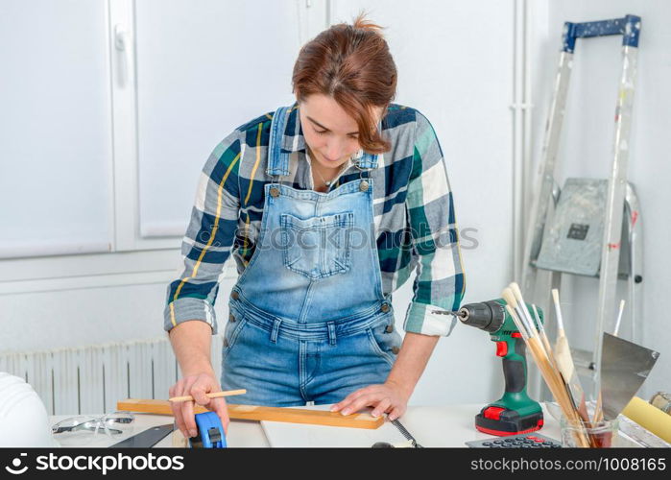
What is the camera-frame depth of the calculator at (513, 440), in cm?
140.9
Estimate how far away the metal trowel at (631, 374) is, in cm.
129.6
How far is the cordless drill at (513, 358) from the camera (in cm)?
149.6
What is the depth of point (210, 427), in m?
1.306
